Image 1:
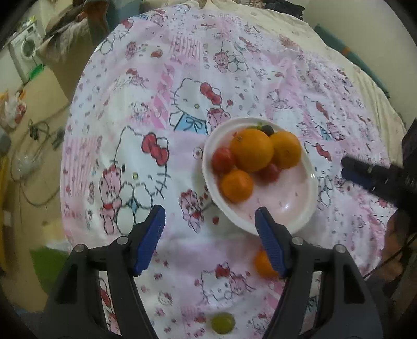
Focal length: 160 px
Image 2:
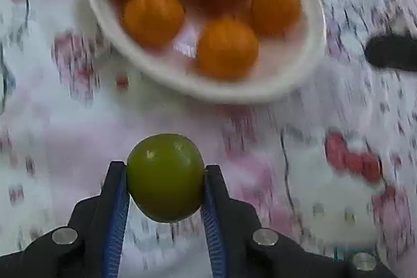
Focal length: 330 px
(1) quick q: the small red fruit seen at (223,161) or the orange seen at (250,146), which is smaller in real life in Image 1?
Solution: the small red fruit
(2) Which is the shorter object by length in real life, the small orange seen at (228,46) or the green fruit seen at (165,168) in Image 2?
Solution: the green fruit
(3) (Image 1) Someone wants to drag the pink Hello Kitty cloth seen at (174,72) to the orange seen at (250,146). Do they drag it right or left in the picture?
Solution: right
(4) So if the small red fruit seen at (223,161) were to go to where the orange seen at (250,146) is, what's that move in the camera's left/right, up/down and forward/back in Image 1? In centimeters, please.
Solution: right 3.6 centimetres; up 2.0 centimetres; forward 0.4 centimetres
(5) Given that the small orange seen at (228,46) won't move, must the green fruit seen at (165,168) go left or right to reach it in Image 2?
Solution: right
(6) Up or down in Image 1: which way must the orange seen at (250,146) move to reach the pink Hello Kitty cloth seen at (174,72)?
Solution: up
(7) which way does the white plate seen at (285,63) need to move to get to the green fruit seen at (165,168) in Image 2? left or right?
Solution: left
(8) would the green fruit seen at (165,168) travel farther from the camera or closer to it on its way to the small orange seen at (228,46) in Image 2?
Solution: farther
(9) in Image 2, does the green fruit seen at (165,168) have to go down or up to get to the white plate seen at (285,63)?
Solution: up
